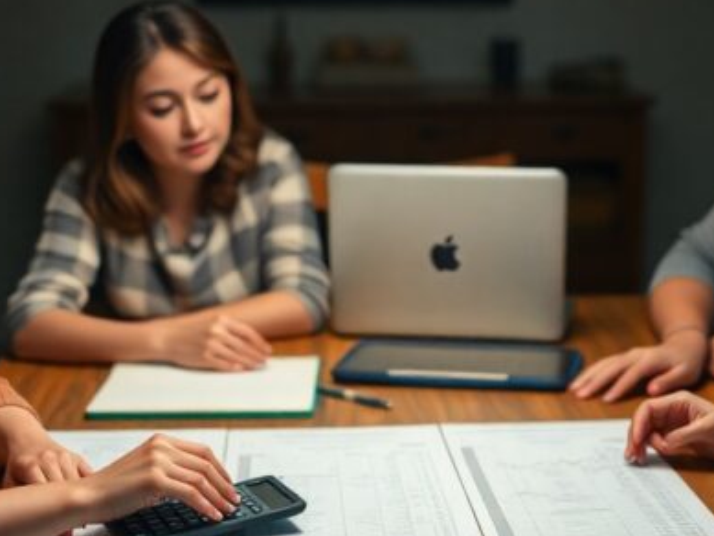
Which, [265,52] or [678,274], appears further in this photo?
[265,52]

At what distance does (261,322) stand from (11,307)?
337mm

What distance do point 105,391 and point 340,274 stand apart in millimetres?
402

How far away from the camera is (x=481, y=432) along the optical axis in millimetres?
1600

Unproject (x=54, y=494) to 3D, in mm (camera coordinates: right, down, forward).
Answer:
(-252, 189, 1243)

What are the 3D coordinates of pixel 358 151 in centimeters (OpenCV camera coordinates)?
(1, -31, 395)

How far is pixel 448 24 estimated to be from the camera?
435 centimetres

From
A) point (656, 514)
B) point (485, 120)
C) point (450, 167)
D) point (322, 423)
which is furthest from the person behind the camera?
point (485, 120)

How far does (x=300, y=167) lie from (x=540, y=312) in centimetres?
47

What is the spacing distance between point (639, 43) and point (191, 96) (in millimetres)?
2592

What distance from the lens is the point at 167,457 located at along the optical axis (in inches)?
50.3

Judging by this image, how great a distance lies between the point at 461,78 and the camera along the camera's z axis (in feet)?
14.3

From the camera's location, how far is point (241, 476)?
4.78 feet

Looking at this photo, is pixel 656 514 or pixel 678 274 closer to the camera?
pixel 656 514

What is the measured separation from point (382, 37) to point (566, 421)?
9.22ft

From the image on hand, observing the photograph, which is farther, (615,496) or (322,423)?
(322,423)

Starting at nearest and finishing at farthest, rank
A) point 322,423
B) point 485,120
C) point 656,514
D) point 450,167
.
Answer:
point 656,514
point 322,423
point 450,167
point 485,120

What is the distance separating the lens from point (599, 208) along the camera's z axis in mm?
4035

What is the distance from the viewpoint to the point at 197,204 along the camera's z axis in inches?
85.9

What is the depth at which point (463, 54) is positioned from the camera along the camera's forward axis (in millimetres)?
4368

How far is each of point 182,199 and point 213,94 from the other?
18 cm

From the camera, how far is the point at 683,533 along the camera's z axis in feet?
4.24

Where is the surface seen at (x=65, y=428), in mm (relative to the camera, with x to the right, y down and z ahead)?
(-321, 177, 1646)
